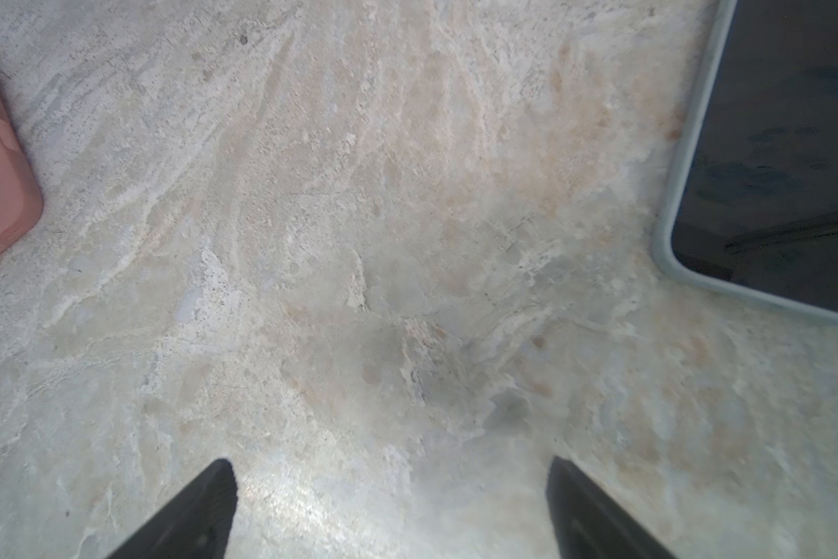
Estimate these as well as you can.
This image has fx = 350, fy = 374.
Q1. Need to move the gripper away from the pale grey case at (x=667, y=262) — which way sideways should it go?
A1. Left.

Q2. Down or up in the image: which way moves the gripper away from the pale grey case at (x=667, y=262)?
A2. Down.

